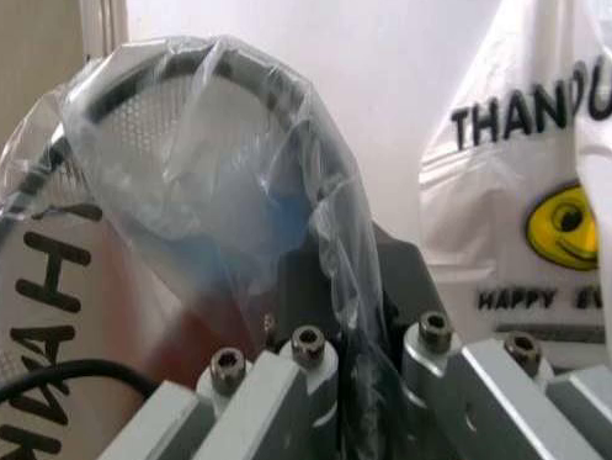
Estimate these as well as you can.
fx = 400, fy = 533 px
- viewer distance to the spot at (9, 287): 7 inches
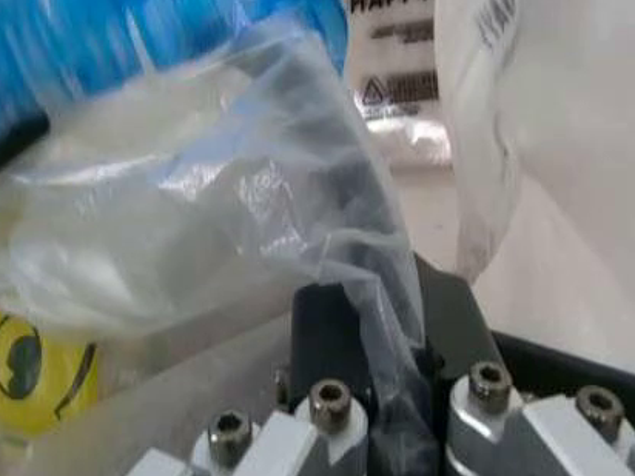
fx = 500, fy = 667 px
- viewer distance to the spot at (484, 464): 4 inches
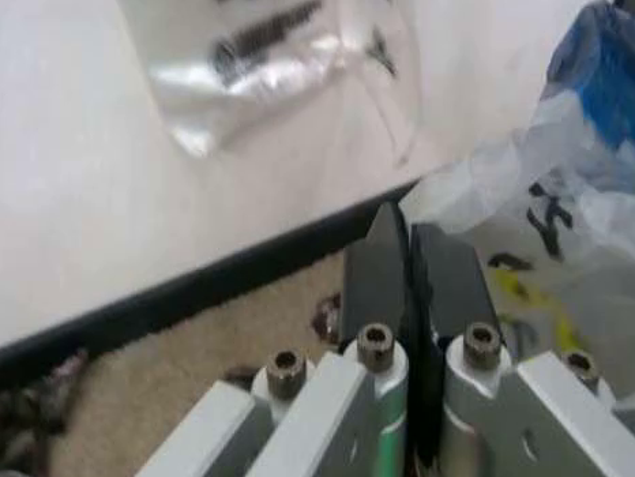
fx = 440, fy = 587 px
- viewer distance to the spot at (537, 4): 21 inches
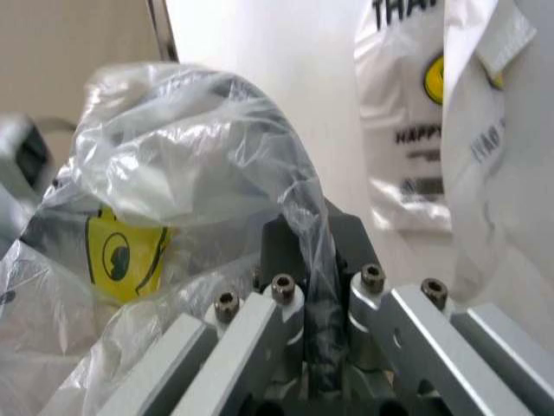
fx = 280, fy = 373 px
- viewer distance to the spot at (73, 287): 7 inches
